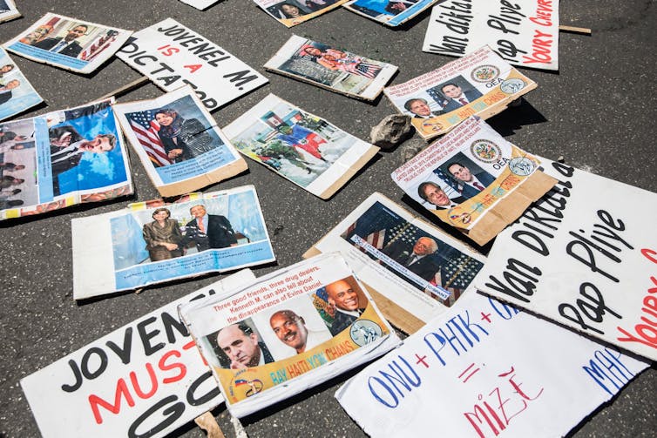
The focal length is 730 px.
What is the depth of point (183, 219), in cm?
203.6
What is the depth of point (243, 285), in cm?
188.3
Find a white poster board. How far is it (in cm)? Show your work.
Location: (188, 64)
Edge pixels: (129, 41), (254, 88)
Apparent size = √((254 - 129)² + (88 - 41)²) = 134 px
Real size ≈ 45.1 cm
Distance = focal length · real size / apparent size = 730 · 45.1 / 134 = 245.7 cm
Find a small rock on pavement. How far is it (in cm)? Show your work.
Location: (391, 131)
Edge pixels: (372, 142), (409, 120)
Apparent size = √((409 - 372)² + (142 - 120)²) = 43 px
Real size ≈ 13.3 cm
Distance = focal length · real size / apparent size = 730 · 13.3 / 43 = 225.8 cm
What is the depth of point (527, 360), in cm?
182.1
